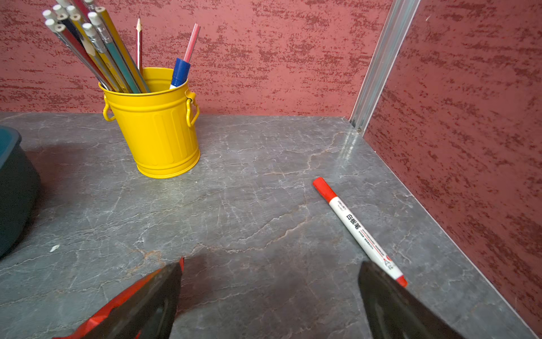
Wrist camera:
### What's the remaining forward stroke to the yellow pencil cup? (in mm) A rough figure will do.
157

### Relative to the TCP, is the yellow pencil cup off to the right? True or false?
false

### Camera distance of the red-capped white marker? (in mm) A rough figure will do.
210

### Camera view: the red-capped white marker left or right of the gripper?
right

